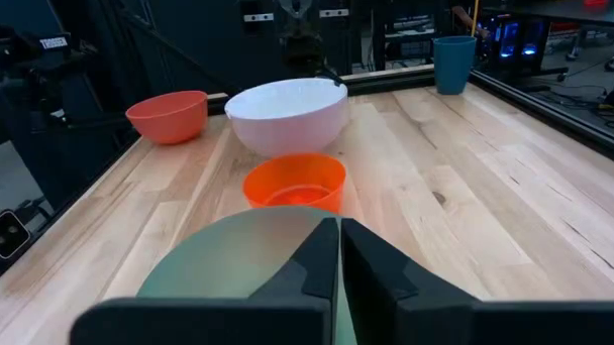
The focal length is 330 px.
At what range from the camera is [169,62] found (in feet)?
4.830

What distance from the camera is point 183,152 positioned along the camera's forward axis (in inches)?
23.24

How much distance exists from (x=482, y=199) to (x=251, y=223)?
260mm

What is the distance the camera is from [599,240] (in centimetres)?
29.5

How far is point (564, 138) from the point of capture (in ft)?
1.508

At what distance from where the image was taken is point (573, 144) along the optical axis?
1.454ft

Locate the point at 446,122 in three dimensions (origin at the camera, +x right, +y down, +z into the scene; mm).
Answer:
(239, -85, 558)

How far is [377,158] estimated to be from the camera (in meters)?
0.480

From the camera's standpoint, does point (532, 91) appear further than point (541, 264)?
Yes

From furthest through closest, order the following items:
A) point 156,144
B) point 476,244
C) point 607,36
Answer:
1. point 607,36
2. point 156,144
3. point 476,244

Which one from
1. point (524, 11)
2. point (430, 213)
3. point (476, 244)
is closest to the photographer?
point (476, 244)

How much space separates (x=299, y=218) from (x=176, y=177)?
304 mm

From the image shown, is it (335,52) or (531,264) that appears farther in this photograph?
(335,52)

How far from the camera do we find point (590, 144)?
430 millimetres

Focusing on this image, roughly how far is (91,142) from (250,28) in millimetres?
1634

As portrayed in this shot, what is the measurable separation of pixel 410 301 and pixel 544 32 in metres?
4.329

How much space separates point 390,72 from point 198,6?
983mm

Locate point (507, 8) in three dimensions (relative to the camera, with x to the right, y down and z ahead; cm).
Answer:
(186.7, -152.9, 302.7)

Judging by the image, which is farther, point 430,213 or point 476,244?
point 430,213

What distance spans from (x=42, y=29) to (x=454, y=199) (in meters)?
1.704

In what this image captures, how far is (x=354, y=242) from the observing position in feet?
0.279

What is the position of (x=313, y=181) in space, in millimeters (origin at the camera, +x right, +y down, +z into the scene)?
(9, 12, 440)

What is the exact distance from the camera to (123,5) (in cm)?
63.8
